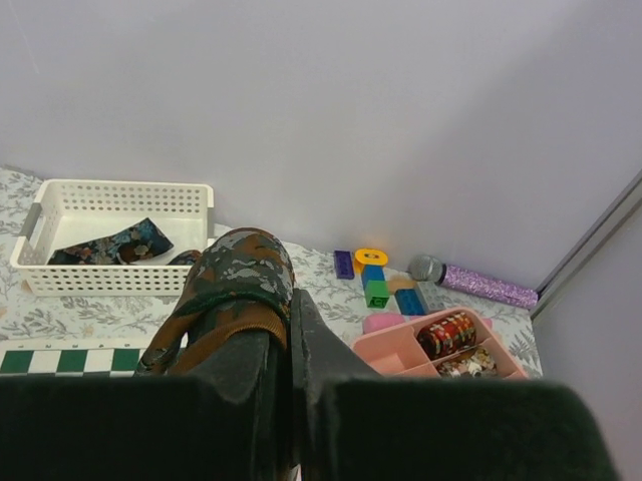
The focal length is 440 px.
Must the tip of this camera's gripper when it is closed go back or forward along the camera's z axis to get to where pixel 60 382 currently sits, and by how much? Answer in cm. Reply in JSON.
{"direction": "back", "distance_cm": 11.6}

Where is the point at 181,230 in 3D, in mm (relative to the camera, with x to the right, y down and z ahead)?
(-268, -18, 811)

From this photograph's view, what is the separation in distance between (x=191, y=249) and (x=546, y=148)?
603 millimetres

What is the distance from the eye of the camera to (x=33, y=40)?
649mm

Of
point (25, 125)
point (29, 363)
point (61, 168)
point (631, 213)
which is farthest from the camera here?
point (61, 168)

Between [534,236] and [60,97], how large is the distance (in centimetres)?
85.3

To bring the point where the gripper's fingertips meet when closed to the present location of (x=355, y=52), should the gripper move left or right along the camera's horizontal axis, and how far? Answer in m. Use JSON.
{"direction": "right", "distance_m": 0.059}

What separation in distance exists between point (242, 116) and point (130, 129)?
21.0 centimetres

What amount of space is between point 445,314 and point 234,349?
64.4 cm

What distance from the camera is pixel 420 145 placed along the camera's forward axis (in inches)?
27.13

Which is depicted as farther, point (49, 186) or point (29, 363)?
point (49, 186)

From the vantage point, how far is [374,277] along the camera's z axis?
792mm

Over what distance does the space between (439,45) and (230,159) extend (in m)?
0.376

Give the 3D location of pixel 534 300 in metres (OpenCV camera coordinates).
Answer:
(0.396, 0.112, 0.837)

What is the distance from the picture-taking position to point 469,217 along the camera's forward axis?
2.526 ft

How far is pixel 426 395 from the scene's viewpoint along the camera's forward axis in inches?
1.31

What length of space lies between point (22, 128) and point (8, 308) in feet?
1.156

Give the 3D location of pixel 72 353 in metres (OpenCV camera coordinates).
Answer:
(-0.363, 0.165, 0.602)

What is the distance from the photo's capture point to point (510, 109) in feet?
2.077

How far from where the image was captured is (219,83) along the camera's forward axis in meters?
0.661

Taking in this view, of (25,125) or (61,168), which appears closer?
(25,125)

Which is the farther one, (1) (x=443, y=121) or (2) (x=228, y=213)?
(2) (x=228, y=213)

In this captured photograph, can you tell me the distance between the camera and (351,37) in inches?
23.37

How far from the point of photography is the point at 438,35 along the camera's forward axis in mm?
580

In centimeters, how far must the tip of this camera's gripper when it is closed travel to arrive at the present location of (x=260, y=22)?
55.4

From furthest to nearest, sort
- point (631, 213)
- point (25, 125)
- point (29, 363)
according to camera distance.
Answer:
point (25, 125)
point (631, 213)
point (29, 363)

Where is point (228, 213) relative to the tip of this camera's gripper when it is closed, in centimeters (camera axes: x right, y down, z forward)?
(-17.1, -7.2, 69.2)
